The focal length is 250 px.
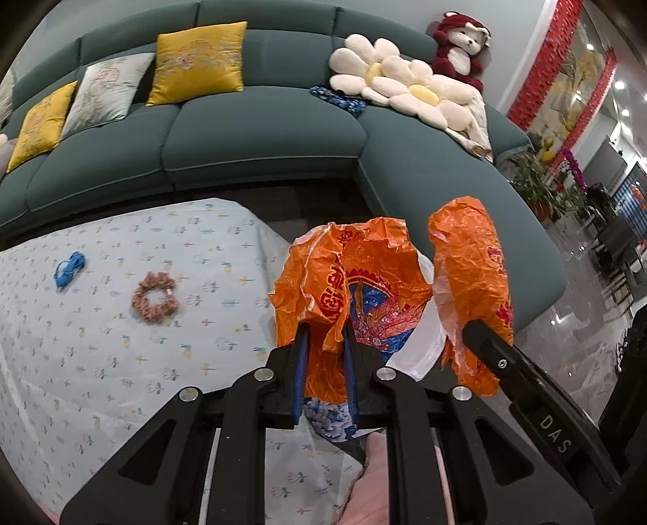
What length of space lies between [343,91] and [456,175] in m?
0.665

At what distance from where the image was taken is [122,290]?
282mm

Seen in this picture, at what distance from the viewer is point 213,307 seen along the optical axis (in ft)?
1.009

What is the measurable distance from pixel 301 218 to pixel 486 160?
910 mm

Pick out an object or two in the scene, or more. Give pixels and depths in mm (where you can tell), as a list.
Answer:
- blue tie (70, 269)
- tablecloth (121, 343): 242 mm
- scrunchie (155, 297): 293 mm

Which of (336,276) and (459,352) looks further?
(459,352)

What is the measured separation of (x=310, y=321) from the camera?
0.108 metres

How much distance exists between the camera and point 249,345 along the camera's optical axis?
29.0cm

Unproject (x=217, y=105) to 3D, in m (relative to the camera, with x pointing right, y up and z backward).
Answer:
(-0.393, 0.575, -0.718)

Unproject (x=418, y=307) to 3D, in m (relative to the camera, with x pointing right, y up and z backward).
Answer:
(0.062, -0.030, -0.155)

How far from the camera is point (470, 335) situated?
12.5 centimetres

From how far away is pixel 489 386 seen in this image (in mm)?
118

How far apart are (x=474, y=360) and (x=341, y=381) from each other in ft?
0.279

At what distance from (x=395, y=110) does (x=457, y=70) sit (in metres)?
0.744

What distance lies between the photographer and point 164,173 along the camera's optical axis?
25.70 inches

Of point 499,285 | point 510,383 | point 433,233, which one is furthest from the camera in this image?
point 433,233

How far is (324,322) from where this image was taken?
0.350 ft

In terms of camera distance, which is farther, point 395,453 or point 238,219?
point 238,219
